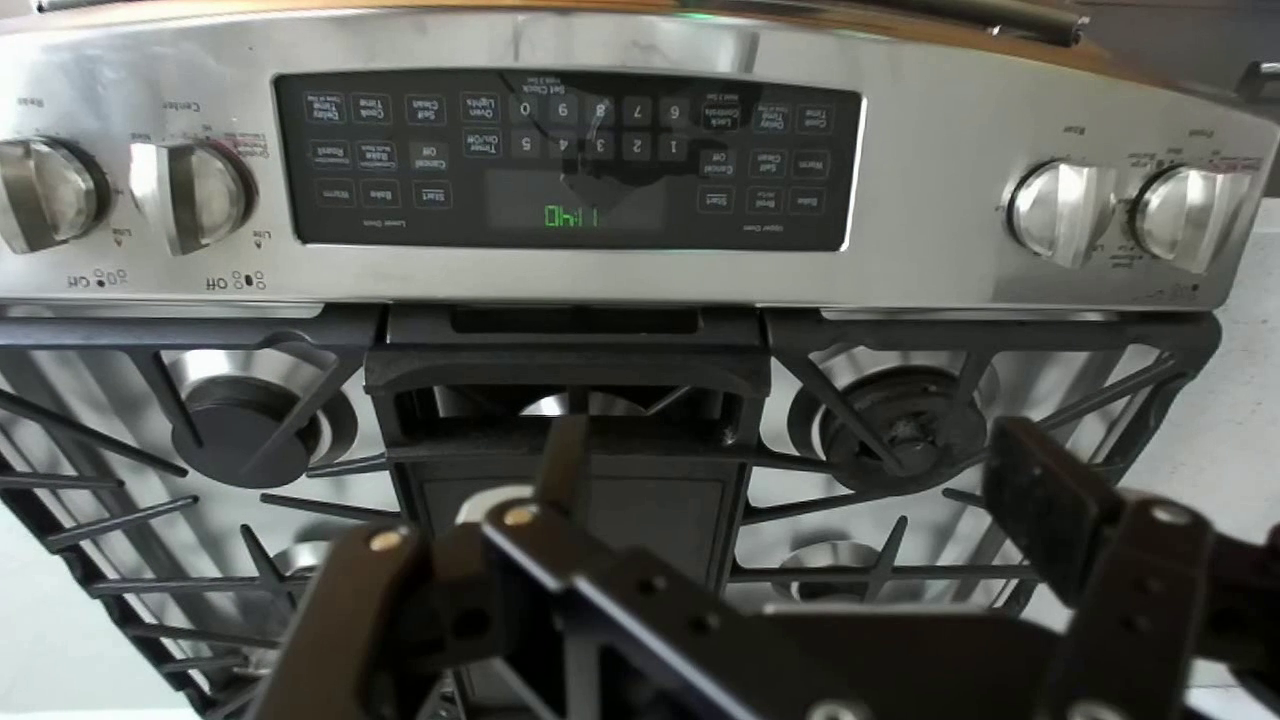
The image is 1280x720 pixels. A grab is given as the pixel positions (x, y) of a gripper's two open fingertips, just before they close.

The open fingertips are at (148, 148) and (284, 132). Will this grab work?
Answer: No

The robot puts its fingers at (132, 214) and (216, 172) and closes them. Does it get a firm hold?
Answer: Yes

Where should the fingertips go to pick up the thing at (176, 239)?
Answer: [[129, 207], [214, 186]]

